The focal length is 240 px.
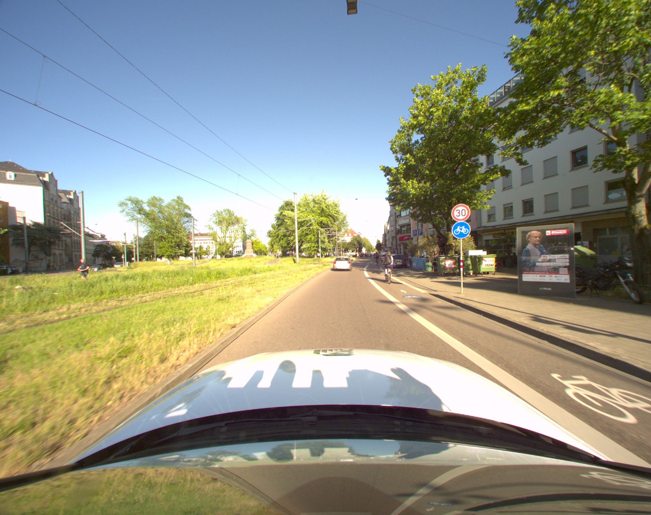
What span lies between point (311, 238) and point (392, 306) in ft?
161

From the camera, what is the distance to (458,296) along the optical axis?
8219 millimetres

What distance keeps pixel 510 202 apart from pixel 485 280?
1684 centimetres

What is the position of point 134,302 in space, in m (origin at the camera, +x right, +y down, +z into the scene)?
(-6.76, 1.60, 8.42)

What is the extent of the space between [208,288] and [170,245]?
7346 centimetres

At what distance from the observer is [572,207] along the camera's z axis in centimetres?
1922

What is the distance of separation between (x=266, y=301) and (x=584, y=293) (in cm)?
1060

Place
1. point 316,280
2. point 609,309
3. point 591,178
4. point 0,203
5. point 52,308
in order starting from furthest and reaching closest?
point 0,203
point 591,178
point 316,280
point 52,308
point 609,309

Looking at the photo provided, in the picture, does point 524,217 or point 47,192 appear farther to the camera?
point 47,192

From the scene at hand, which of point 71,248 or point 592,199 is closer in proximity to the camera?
point 592,199

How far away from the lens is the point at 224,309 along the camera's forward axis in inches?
247

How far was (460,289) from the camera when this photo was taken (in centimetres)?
1007

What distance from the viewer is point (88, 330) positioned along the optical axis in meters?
4.80

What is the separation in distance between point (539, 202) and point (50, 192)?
101 meters

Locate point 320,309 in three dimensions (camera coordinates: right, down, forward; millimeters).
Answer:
(-282, 1494, 6887)

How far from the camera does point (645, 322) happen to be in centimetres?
487

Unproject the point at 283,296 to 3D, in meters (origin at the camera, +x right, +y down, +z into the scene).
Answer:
(-1.66, 1.42, 8.67)

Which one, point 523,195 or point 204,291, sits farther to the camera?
point 523,195

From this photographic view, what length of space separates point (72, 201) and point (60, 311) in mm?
105079

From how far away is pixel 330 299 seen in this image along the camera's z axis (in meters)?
8.44

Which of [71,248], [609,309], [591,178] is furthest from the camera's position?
[71,248]

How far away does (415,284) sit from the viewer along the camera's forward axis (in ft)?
41.4

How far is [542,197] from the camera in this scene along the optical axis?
69.9 ft
